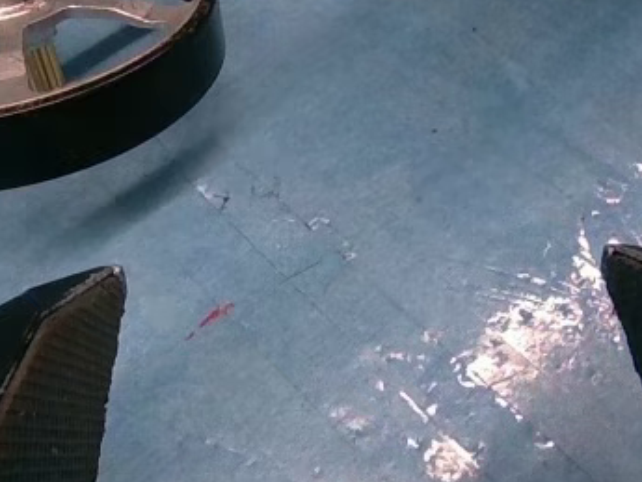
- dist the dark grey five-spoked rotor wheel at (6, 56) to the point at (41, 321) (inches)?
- 2.6 in
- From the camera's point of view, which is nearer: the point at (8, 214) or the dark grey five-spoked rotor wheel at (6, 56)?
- the dark grey five-spoked rotor wheel at (6, 56)
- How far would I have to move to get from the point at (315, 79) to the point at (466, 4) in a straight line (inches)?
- 1.8 in
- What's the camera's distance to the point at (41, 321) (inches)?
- 3.1 in
